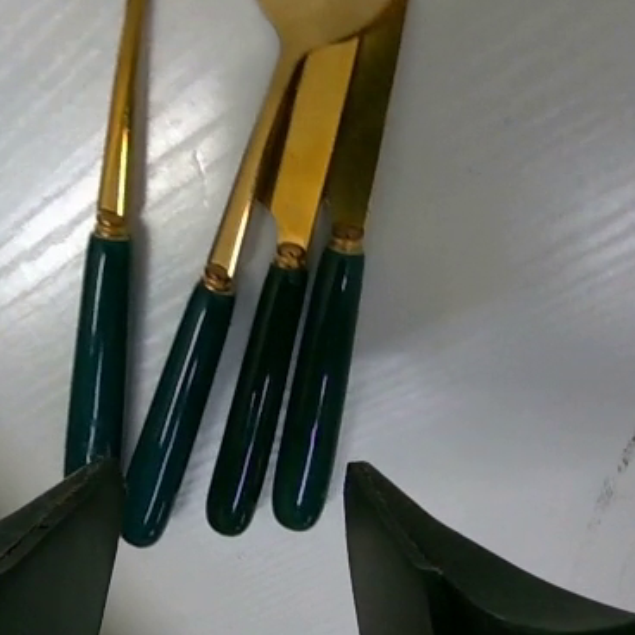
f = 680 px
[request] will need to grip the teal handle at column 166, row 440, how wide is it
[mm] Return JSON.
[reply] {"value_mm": 13}
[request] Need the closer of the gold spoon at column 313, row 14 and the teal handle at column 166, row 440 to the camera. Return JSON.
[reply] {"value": "gold spoon"}
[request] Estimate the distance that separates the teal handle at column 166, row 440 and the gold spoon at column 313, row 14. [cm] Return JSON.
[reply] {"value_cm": 10.4}
